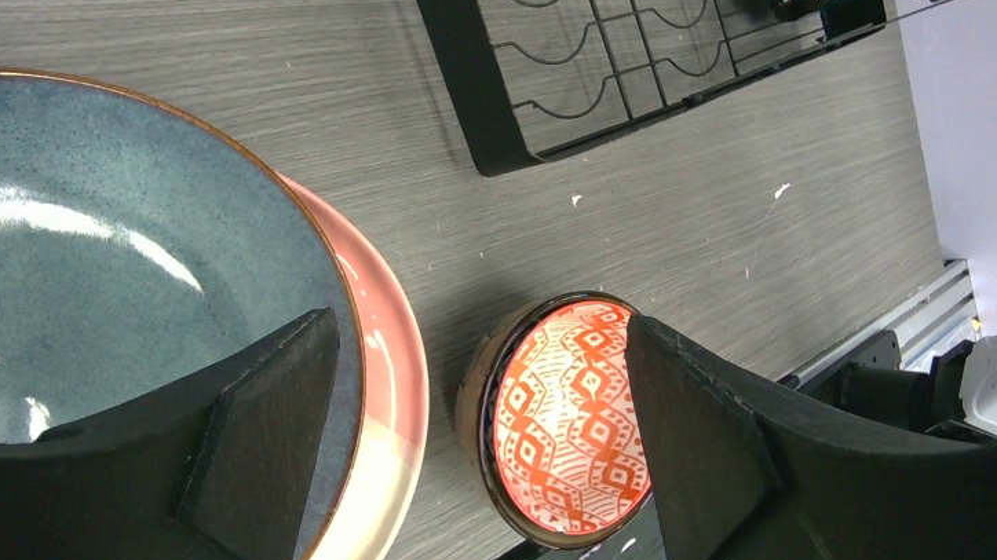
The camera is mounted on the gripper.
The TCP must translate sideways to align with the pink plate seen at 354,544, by 53 millimeters to the left.
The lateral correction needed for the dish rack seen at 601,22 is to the right.
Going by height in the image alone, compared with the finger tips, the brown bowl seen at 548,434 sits lower.
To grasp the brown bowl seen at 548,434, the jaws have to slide right.
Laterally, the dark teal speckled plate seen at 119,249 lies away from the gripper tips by 125 millimeters to the left.
